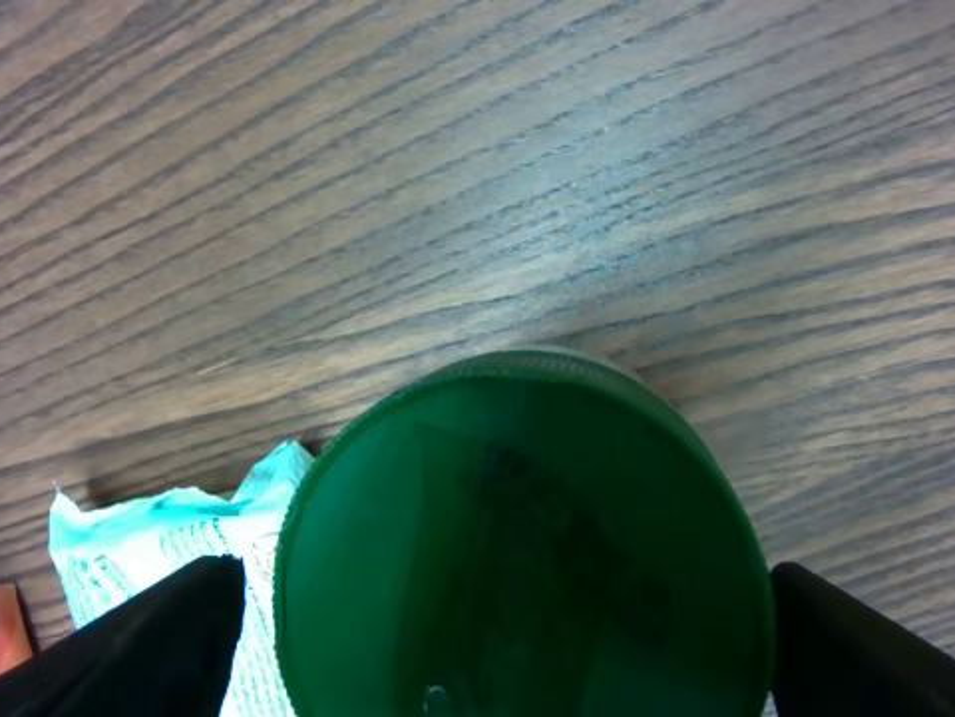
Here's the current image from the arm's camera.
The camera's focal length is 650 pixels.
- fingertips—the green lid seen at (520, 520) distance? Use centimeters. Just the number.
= 2.0
